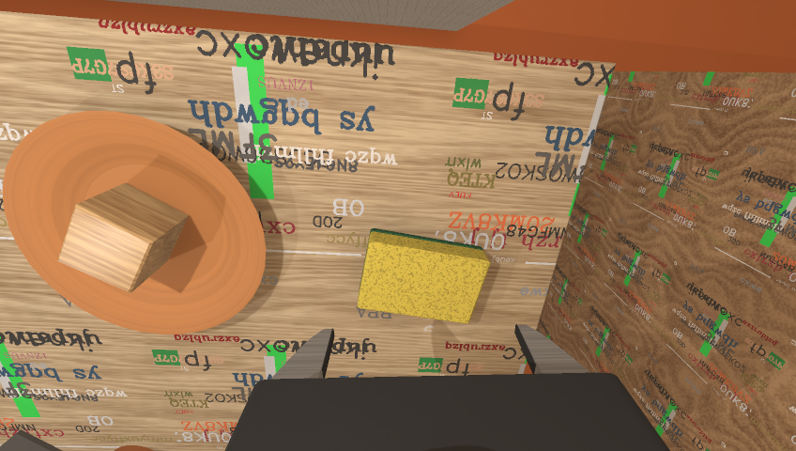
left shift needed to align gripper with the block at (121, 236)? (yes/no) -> Yes
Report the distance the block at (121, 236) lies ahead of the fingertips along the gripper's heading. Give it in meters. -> 0.074 m
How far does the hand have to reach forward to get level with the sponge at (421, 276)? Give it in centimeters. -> 10.8 cm
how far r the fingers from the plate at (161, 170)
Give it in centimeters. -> 23.9 cm
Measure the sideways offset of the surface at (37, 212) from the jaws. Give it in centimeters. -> 29.3 cm to the left
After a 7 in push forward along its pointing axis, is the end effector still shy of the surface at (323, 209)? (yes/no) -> No
